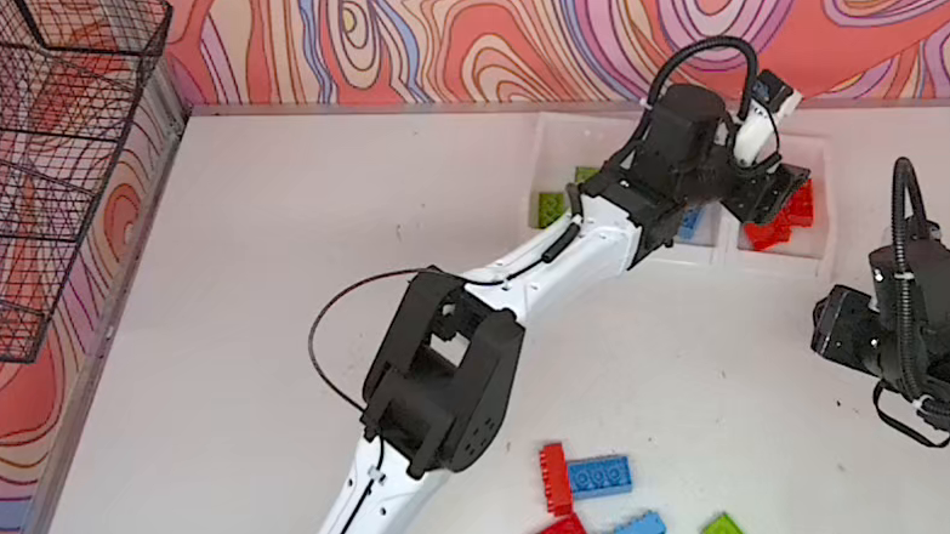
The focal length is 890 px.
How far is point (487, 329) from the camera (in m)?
0.618
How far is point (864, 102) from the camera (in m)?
1.295
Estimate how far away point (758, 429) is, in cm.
93.7
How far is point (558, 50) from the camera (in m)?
1.220
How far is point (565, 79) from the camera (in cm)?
125.6
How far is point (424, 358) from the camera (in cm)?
65.5
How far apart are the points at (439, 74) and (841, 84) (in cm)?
57.3
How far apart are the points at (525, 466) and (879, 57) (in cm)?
74.2
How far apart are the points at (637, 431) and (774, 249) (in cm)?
28.4
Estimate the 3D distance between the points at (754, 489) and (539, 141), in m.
0.472
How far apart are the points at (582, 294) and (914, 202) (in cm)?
29.3
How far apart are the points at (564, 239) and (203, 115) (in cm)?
77.5
